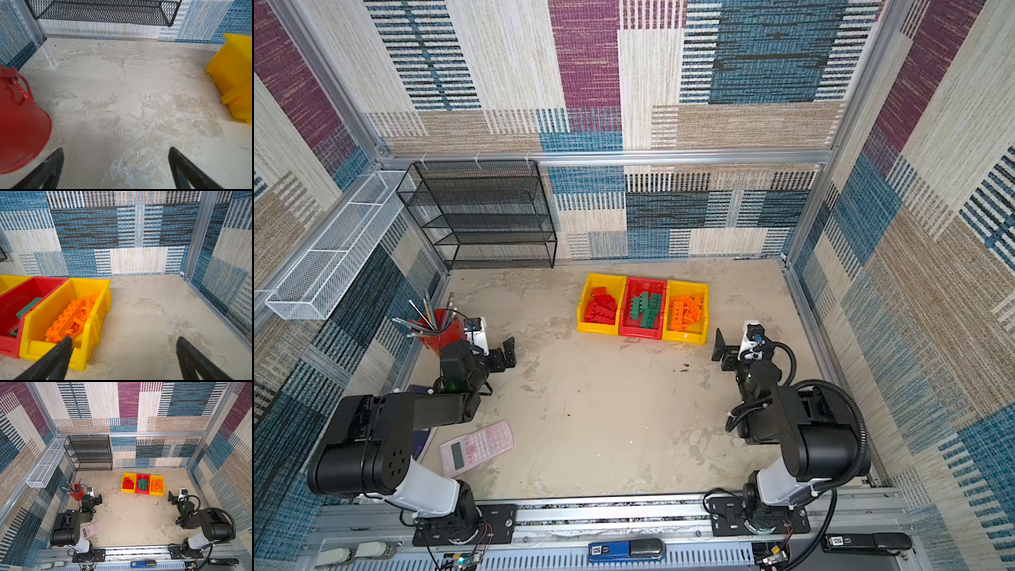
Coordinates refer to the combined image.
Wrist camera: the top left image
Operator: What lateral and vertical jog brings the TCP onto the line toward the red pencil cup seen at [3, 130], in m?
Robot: left by 0.110 meters, up by 0.008 meters
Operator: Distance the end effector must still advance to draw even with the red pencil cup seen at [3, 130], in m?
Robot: 0.017 meters
